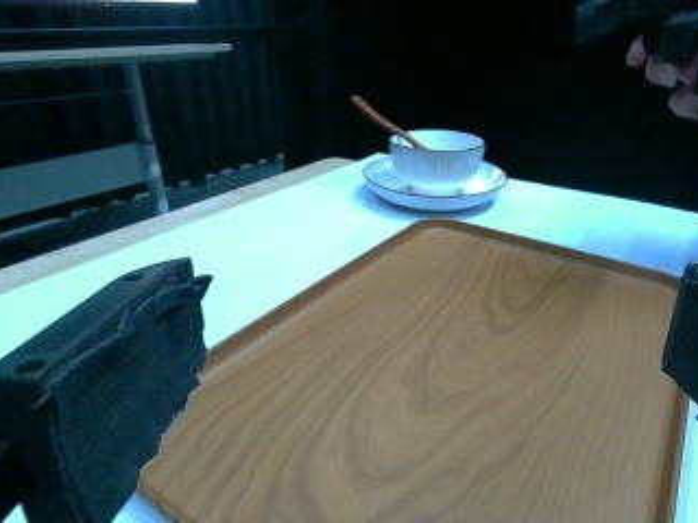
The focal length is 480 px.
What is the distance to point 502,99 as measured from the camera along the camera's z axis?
0.782 metres

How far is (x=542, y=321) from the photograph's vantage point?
1.144ft

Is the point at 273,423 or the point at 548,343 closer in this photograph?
the point at 273,423

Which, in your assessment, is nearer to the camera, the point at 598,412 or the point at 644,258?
the point at 598,412

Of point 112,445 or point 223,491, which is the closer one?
point 112,445

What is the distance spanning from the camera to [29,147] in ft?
6.679

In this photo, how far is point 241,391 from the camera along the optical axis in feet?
0.965

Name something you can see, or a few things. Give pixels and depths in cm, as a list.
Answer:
- tray [450, 360]: 31.2 cm

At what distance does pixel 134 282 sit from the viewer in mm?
85

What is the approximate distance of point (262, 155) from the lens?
2.957 metres

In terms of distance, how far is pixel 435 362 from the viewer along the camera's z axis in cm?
31.1

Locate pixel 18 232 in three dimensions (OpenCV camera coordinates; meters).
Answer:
(-1.402, -0.126, 2.131)

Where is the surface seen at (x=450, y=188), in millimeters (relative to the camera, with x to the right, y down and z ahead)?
(122, -88, 560)

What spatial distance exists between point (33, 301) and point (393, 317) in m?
0.291

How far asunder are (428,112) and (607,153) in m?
0.354

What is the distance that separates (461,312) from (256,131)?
106.75 inches

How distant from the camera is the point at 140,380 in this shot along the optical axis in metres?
0.078
